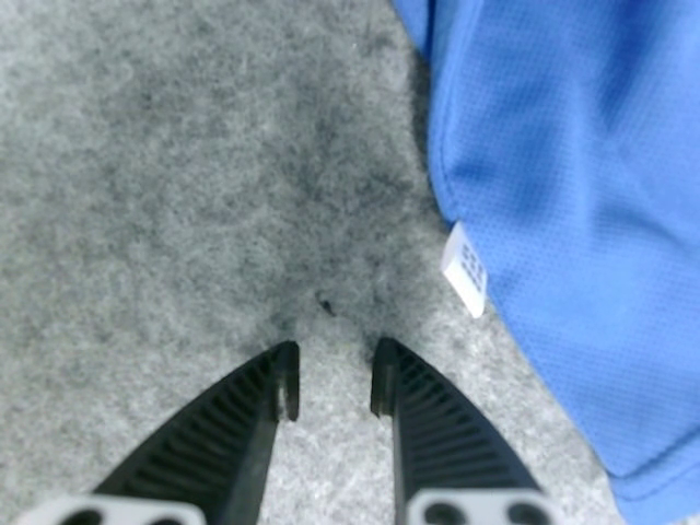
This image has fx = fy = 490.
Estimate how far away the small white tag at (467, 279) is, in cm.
11.2
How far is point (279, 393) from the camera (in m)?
0.11
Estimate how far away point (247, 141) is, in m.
0.12
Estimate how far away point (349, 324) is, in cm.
12.2
